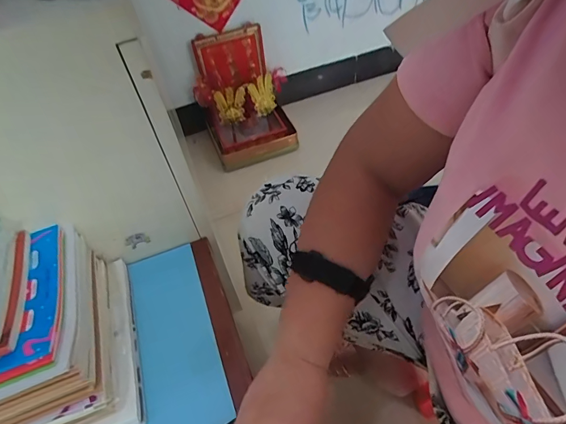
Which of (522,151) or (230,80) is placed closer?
(522,151)

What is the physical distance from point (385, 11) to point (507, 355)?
1.231m

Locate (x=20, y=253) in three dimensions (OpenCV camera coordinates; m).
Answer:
(-0.282, 0.044, 0.410)

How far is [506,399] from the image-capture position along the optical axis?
0.212 meters

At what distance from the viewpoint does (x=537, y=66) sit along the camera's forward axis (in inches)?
7.82

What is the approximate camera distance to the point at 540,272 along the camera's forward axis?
0.676 ft

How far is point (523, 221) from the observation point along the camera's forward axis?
213 millimetres

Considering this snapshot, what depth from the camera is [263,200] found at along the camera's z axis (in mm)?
482

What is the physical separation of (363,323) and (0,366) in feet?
1.226

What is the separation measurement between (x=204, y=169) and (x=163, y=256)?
588 mm

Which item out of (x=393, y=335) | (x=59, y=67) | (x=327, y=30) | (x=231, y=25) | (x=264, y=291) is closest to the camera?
(x=59, y=67)

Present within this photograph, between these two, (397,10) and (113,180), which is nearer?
(113,180)

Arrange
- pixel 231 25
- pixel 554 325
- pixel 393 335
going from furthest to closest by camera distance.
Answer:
pixel 231 25, pixel 393 335, pixel 554 325

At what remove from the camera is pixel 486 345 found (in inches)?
8.72

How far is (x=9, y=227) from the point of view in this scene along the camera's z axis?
422mm

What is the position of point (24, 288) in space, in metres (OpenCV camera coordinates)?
(-0.262, 0.078, 0.387)

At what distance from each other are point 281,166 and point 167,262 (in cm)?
67.2

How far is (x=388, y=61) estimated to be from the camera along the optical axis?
1.305m

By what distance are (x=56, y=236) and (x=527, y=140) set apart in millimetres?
464

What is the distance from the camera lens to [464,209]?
236mm

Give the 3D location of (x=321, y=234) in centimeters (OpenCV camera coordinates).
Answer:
(3.7, 2.2, 36.7)

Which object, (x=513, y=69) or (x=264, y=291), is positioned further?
(x=264, y=291)

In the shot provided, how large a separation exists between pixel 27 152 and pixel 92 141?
0.213 ft
